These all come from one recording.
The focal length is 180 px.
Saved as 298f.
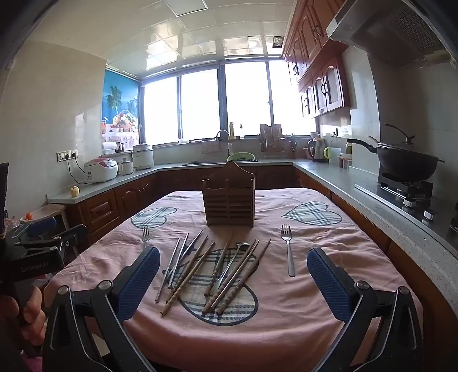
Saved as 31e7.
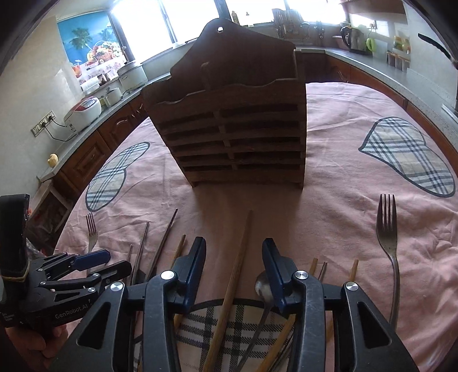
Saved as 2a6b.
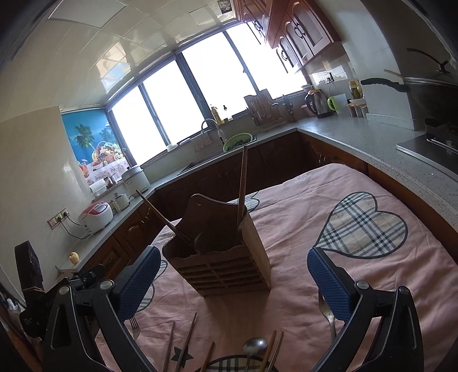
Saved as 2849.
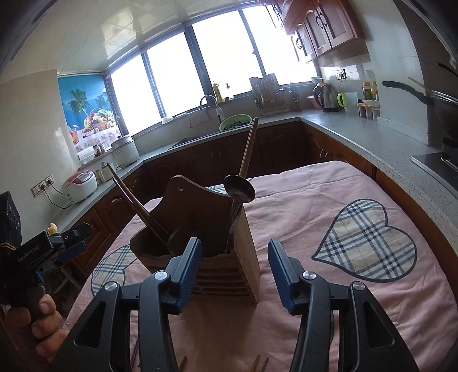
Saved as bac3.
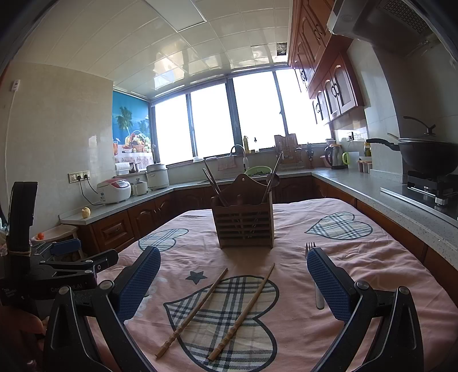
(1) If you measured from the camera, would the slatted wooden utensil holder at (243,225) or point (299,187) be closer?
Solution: The slatted wooden utensil holder at (243,225).
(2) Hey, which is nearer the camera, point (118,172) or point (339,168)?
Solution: Point (339,168).
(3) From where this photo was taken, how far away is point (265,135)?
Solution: 7.4 feet.
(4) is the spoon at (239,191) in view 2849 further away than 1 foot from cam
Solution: No.
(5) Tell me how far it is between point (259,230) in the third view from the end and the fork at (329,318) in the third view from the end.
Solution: 0.9 feet.
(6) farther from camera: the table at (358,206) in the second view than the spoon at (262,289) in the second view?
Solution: Yes.
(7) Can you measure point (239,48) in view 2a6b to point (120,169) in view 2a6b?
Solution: 7.3 feet.
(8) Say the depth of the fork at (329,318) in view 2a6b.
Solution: 0.6 feet.
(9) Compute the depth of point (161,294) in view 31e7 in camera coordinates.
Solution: 0.2 feet.
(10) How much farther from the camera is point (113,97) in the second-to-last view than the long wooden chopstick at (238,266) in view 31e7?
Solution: 5.3 feet.
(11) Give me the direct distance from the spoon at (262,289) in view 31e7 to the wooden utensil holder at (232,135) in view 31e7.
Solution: 0.4 feet.
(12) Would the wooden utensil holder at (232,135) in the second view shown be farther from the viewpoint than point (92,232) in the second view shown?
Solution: No.
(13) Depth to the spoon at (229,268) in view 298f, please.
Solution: 1.1 feet.
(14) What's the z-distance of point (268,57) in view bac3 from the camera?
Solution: 5.7 feet.
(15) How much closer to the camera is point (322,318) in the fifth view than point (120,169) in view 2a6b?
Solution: 6.2 feet.
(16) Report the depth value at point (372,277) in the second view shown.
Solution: 0.3 feet.
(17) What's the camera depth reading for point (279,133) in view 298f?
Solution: 6.4 feet.
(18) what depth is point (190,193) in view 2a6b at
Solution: 5.3 feet.
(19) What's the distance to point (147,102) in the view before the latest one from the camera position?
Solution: 6.2 feet.
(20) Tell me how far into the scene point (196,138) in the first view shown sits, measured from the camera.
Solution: 7.9 feet.
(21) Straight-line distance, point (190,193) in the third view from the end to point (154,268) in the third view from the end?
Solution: 5.1 feet.
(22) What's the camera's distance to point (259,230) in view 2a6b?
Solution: 1.4 feet.
